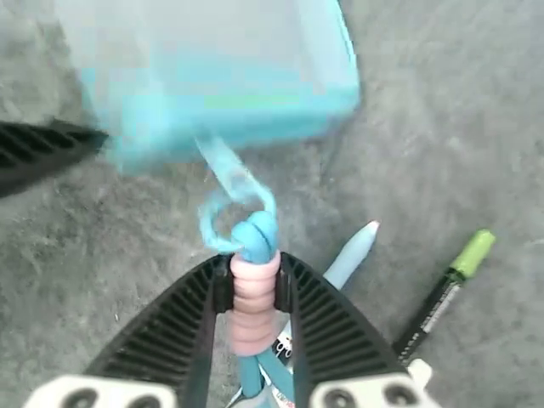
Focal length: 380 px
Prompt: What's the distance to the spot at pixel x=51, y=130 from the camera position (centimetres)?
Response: 10.7 centimetres.

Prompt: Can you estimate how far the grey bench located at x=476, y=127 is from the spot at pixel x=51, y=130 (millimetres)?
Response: 195 millimetres.

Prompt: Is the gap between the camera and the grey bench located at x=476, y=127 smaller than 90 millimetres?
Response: No.

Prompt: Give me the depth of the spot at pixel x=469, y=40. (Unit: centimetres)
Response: 20.4 centimetres.

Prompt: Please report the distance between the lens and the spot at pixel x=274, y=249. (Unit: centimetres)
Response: 13.4 centimetres.

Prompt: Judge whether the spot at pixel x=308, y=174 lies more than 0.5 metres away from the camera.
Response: No.

